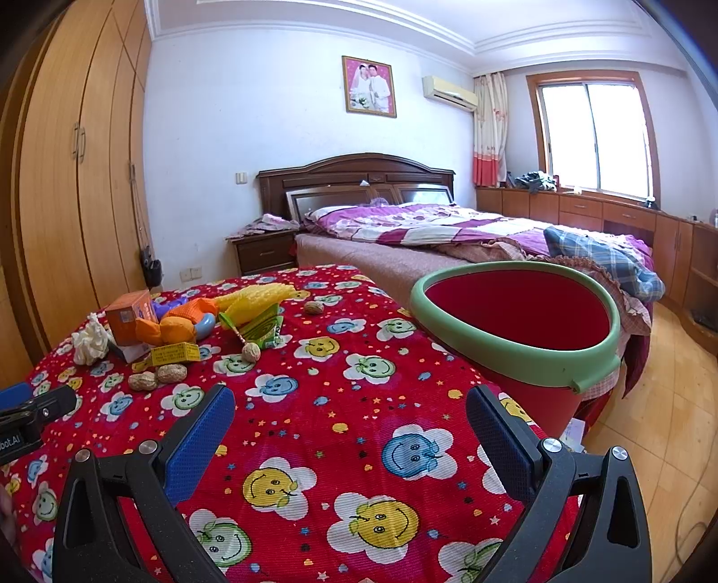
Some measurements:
Which is nearer to the camera, would you say: point x=413, y=381 or point x=224, y=209?
point x=413, y=381
What's the camera's distance to point x=382, y=146 (meters)?
2.32 m
ok so point x=237, y=235 and point x=451, y=207, which one is further away from the camera in this shot
point x=451, y=207
I'd like the distance from the camera to point x=553, y=183. (in meters)
2.26 m
Find the distance between point x=333, y=224 and the camera. (in meters)
1.71 m
how far away is point x=333, y=224 from point x=451, y=207
(in meters)
1.37 m
